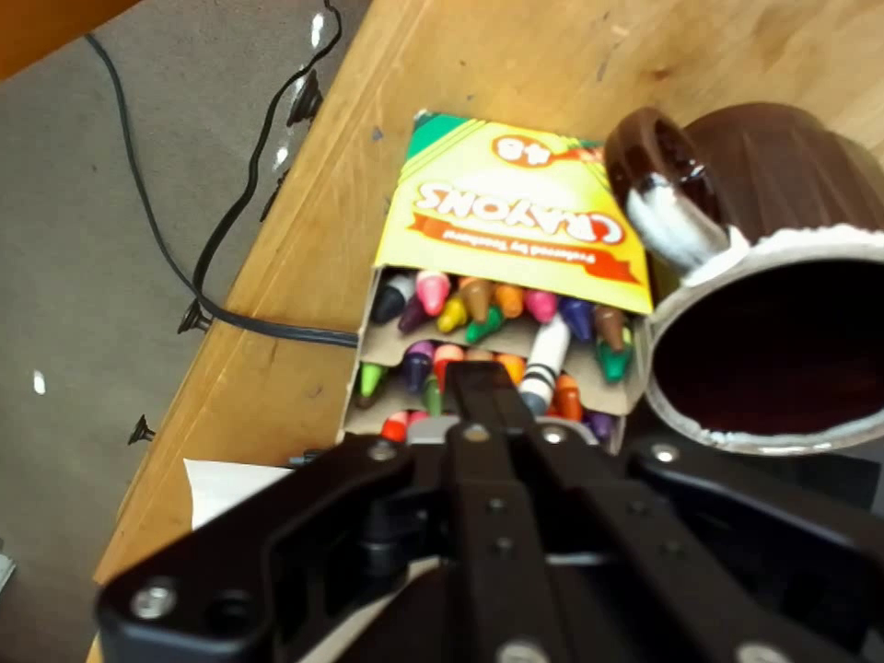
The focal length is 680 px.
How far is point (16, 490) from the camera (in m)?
2.376
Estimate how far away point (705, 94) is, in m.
0.214
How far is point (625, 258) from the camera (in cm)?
18.1
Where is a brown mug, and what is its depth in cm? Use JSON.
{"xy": [761, 201], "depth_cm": 16.3}
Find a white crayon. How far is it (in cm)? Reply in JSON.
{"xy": [552, 342], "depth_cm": 17.8}
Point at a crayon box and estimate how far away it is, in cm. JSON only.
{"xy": [506, 217], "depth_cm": 19.5}
